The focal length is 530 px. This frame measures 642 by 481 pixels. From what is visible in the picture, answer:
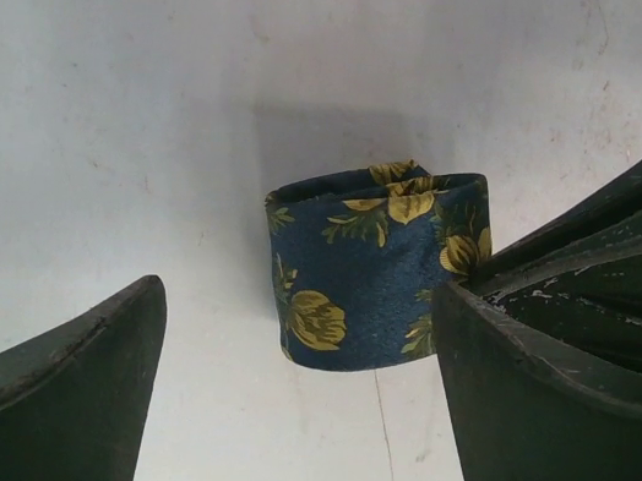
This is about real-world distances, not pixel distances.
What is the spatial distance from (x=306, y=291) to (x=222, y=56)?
0.100 meters

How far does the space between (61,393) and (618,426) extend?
0.081 m

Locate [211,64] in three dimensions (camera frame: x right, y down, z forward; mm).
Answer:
(-43, -69, 204)

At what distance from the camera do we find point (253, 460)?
0.234 m

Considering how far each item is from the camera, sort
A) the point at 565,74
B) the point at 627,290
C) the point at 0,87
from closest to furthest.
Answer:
1. the point at 627,290
2. the point at 0,87
3. the point at 565,74

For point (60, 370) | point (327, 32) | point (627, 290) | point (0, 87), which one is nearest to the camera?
point (60, 370)

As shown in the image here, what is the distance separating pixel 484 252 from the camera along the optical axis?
0.622ft

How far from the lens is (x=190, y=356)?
0.217 meters

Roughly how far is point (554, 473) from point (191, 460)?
0.592ft

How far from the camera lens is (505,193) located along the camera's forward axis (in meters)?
0.259

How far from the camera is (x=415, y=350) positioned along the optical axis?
17.9 centimetres

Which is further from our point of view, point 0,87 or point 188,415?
point 188,415

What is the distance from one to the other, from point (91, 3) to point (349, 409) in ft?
0.658

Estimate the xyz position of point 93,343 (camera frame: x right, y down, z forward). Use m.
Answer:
(-0.043, 0.019, 0.098)

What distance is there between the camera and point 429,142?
0.241 meters

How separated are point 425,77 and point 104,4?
0.136 metres

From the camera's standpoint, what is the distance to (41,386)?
0.258ft

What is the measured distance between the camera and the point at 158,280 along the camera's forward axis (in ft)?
0.468

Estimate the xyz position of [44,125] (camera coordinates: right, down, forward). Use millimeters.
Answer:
(-101, -42, 187)

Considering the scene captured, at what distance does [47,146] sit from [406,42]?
0.153 m

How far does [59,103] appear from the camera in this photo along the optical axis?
188 mm

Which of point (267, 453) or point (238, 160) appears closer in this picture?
point (238, 160)

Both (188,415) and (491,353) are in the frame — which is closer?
(491,353)
